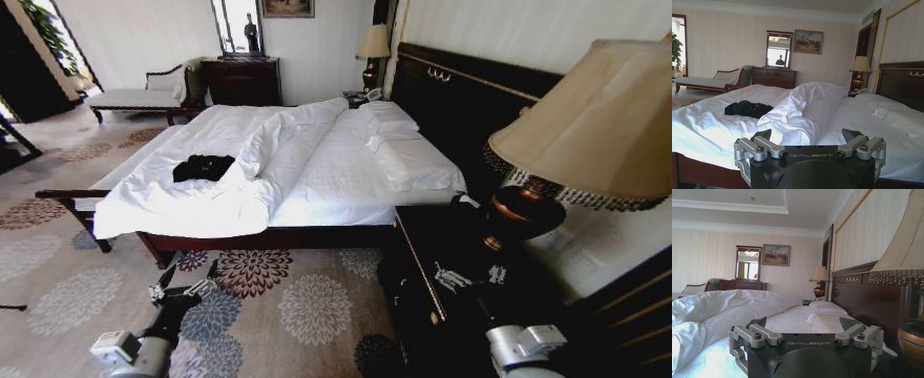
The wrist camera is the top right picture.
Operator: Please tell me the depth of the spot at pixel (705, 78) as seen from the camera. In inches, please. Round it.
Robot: 170 inches.
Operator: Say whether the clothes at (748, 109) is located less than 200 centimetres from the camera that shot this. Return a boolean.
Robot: True
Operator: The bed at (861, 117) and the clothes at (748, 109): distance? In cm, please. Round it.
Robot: 102 centimetres.
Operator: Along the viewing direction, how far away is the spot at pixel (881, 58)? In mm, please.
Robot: 2698 millimetres.
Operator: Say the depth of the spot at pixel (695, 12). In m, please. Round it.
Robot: 4.19 metres.
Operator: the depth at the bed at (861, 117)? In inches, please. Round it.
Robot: 58 inches.
